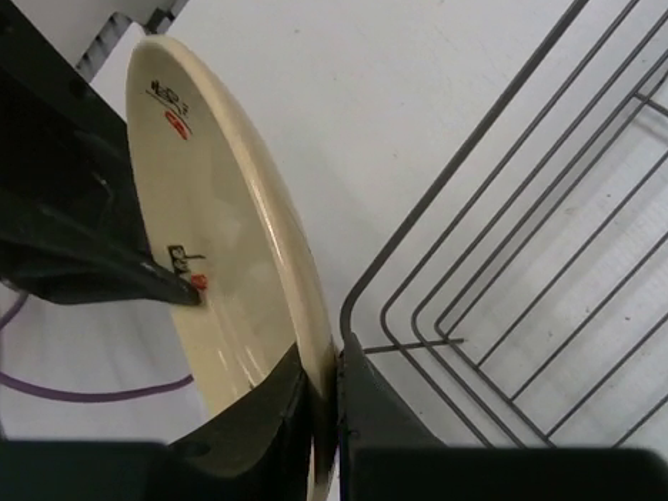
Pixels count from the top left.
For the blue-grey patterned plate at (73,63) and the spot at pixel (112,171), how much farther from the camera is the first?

I can't tell, because I don't see any blue-grey patterned plate.

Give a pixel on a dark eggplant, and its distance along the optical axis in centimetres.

I don't see any dark eggplant in this image.

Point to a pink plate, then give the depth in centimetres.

No pink plate in view, so I can't say.

